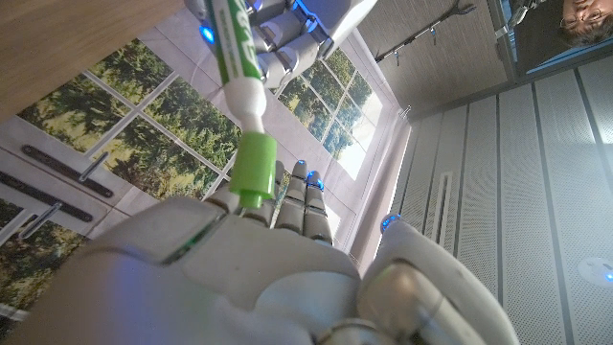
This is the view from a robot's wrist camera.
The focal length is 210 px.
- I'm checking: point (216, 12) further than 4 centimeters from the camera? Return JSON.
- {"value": true}
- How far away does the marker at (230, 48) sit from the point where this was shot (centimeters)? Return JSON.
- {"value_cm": 9.0}
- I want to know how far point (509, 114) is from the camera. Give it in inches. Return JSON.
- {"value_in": 57.0}
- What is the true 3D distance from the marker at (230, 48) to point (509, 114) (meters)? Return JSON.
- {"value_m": 1.967}
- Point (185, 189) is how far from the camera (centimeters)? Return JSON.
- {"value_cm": 46.7}
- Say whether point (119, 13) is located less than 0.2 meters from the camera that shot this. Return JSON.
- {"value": false}
